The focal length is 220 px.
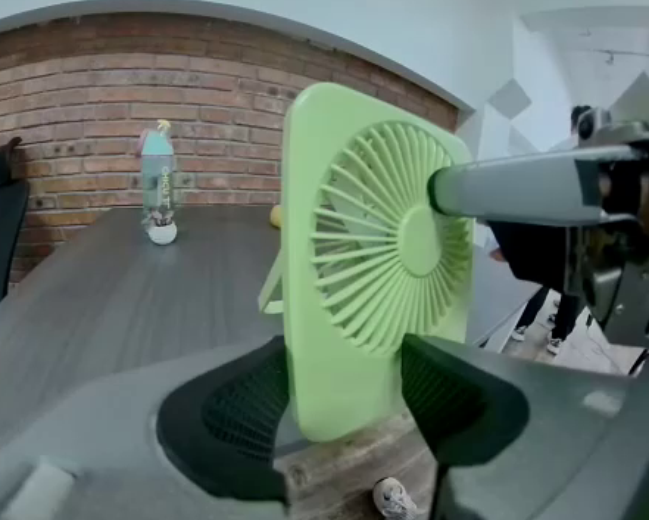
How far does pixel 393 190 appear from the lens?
0.299 ft

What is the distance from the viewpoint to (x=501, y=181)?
7.6 cm

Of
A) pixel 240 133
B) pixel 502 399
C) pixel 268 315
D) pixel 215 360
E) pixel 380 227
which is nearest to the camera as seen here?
pixel 502 399

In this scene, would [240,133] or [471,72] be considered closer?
[240,133]

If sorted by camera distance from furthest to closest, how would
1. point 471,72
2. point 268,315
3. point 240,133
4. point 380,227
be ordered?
point 471,72, point 240,133, point 268,315, point 380,227

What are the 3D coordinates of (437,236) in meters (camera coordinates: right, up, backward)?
(0.058, 0.011, -0.104)

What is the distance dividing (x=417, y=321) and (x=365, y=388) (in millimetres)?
42

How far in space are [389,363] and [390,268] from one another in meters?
0.05

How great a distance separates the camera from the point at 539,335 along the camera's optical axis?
4.144 feet

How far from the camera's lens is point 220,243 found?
49.2cm

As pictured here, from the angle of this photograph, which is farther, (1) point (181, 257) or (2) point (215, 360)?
(1) point (181, 257)

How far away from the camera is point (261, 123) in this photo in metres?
0.72

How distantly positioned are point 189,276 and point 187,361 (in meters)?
0.34

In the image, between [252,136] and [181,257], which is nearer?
[181,257]

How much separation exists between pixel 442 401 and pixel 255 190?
0.87 metres

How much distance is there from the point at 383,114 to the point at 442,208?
0.05 metres

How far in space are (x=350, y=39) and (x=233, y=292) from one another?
89.5 cm

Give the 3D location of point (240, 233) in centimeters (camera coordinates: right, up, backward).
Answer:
(-21.8, 6.5, -56.3)

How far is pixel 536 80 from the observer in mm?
795

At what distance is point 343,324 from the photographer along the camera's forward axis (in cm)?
9.3

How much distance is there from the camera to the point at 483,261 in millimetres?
560

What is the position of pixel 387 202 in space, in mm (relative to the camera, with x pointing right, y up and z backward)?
(28, 25, -92)

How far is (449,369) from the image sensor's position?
0.214 ft
